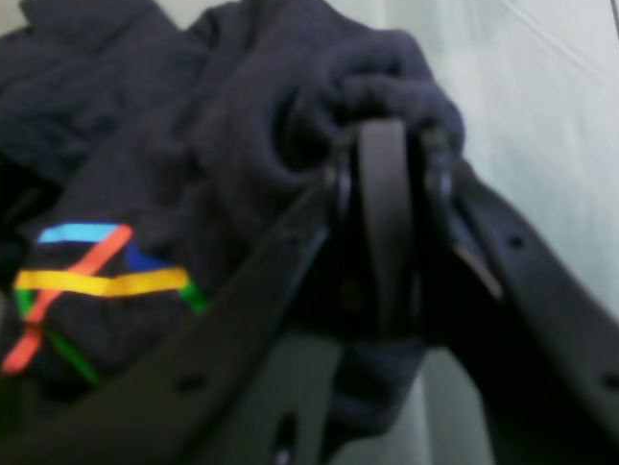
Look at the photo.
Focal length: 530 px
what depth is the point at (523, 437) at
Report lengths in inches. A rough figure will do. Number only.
3
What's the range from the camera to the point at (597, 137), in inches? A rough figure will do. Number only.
9
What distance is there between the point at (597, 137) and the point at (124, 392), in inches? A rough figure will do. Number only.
10
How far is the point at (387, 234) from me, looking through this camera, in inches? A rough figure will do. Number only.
4
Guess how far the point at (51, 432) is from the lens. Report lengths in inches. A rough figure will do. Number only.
2
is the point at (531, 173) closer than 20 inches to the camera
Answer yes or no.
yes
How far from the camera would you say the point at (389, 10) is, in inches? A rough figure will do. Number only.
11
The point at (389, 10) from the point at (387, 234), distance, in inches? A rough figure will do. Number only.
9
